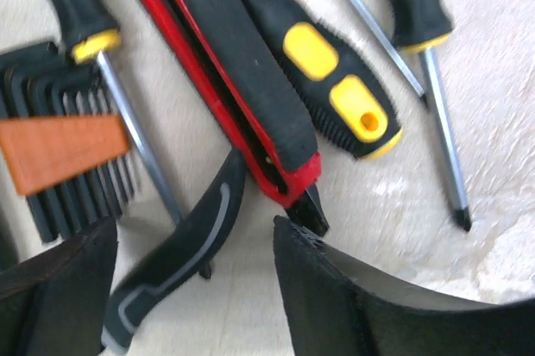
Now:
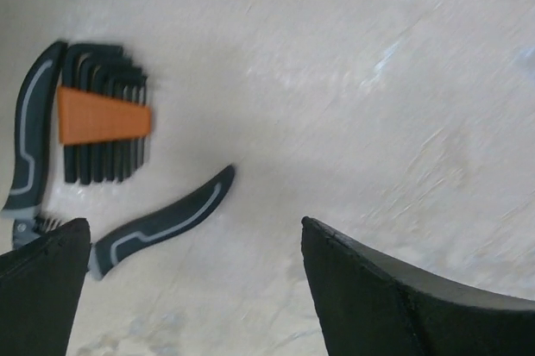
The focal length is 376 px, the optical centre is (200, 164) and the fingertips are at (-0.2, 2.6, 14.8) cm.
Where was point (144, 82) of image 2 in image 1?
[99, 80]
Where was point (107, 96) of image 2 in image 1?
[56, 116]
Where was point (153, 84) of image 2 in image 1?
[114, 80]
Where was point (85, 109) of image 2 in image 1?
[34, 142]
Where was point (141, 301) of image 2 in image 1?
out of view
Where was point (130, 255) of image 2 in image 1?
[146, 316]
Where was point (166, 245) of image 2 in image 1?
[183, 295]
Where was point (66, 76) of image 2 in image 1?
out of view
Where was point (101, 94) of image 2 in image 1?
[48, 115]
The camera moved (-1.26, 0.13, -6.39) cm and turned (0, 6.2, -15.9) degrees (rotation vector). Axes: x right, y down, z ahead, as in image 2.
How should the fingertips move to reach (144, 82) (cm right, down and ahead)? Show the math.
In image 1: (99, 80)
Lens distortion: small
Without the rotation = (99, 80) rotated by (0, -6.2, 15.9) degrees = (83, 46)
Shift in x = 83 - 144 = -61 px
Pixels from centre = 83 - 200 = -117 px
Depth = (focal length * move right - pixels from centre * move ahead) / shift = (376 * (-1.26) - (-117) * (-6.39)) / (-61) = (-473.76 - 747.63) / (-61) = -1221.39 / (-61) = 20.0 cm
Right of the camera = (x - centre x) * depth / focal length = (144 - 200) * 20.0 / 376 = -3.0 cm
Down from the camera = (y - centre y) * depth / focal length = (82 - 164) * 20.0 / 376 = -4.4 cm
Offset = (right, down, depth) - fingertips = (-3.0, -4.4, 20.0) - (-0.2, 2.6, 14.8) = (-2.8, -7.0, 5.2) cm
Is that point where the fingertips would close? no
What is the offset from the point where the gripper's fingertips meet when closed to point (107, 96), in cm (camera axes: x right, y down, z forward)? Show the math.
In image 1: (56, 116)
Lens distortion: small
Without the rotation = (56, 116) rotated by (0, -6.2, 15.9) degrees = (28, 69)
Shift in x = 28 - 107 = -79 px
Pixels from centre = 28 - 200 = -172 px
Depth = (focal length * move right - pixels from centre * move ahead) / shift = (376 * (-1.26) - (-172) * (-6.39)) / (-79) = (-473.76 - 1099.08) / (-79) = -1572.84 / (-79) = 19.9 cm
Right of the camera = (x - centre x) * depth / focal length = (107 - 200) * 19.9 / 376 = -4.9 cm
Down from the camera = (y - centre y) * depth / focal length = (96 - 164) * 19.9 / 376 = -3.6 cm
Offset = (right, down, depth) - fingertips = (-4.9, -3.6, 19.9) - (-0.2, 2.6, 14.8) = (-4.7, -6.2, 5.1) cm
Is that point where the fingertips would close? no
